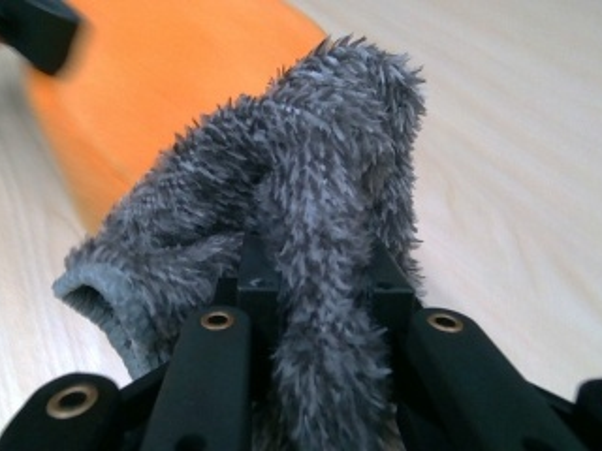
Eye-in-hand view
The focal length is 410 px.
1. Depth of the grey furry cloth at pixel (311,188) from the viewer in cm?
8.3 cm
2. How far from the surface at (330,406) is the surface at (102,348) in cm?
12.7 cm
3. Can you tell how far the surface at (102,348) is from the camera in cm?
15.9 cm
4. When you look at this picture and think about how far things are from the camera, which would you say is nearer, the surface at (288,378) or the surface at (570,57)?
The surface at (288,378)
